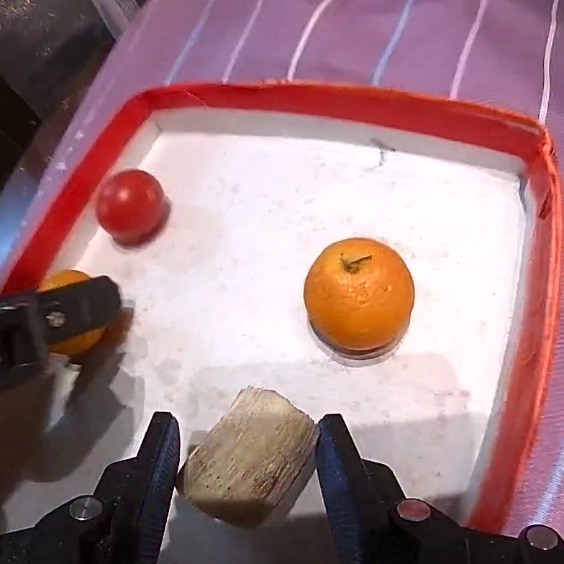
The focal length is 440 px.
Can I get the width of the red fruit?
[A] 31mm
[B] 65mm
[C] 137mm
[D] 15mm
[A] 31mm

